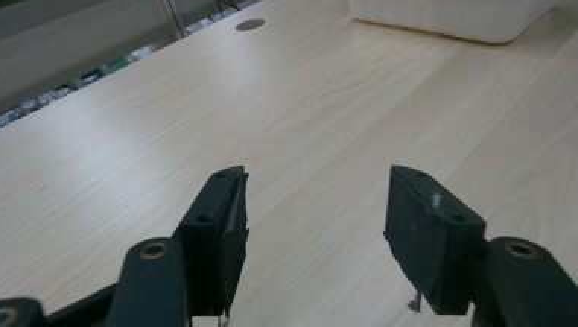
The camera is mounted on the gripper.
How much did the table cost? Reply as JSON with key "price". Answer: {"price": "can't tell from the photo"}
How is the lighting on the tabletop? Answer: The tabletop is lit well enough to see its wood grain, with a soft, pale sheen on the left.
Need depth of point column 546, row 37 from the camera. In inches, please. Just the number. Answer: 13.2
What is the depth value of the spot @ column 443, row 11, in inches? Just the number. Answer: 13.9
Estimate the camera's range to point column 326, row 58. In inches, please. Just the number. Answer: 15.4
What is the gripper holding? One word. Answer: Nothing
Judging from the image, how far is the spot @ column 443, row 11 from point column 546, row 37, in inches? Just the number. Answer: 4.2
